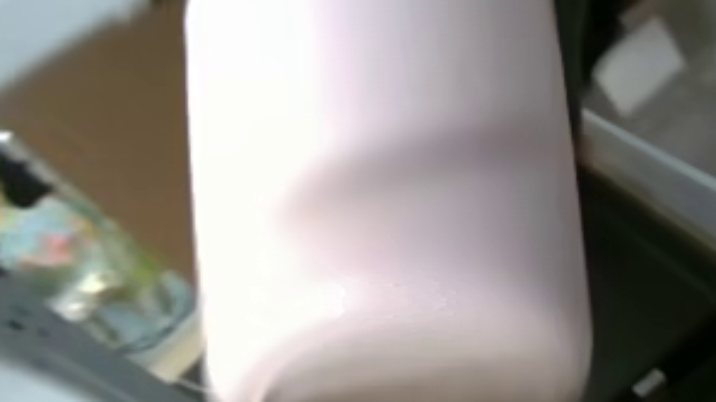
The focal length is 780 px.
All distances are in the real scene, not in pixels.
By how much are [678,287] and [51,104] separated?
2.036 ft

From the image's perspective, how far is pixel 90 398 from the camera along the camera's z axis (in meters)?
0.412

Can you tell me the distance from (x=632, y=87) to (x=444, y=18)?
64.6 cm

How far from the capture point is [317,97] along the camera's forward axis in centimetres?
13.4

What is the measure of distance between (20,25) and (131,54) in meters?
0.536

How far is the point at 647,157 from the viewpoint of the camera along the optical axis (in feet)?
1.899

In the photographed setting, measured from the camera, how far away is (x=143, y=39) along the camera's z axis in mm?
815

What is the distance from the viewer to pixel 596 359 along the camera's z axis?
58.3 cm

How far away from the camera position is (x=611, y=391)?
0.518 metres

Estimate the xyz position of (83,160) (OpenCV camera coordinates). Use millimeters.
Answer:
(-275, -40, 847)

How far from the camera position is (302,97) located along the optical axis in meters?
0.136

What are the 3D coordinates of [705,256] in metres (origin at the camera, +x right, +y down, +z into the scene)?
(0.269, 0.042, 0.573)

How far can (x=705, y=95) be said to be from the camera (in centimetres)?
71.4

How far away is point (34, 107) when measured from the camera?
0.825 meters

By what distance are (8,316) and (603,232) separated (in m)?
0.473

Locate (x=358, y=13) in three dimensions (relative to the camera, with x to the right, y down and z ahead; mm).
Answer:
(1, -33, 140)
